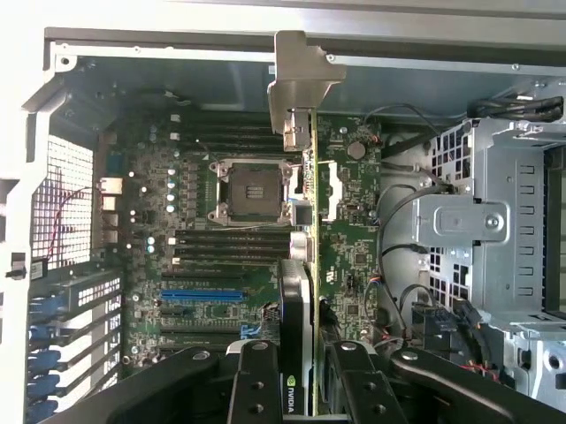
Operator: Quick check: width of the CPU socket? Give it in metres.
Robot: 0.079
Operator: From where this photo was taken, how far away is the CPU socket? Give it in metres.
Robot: 0.391
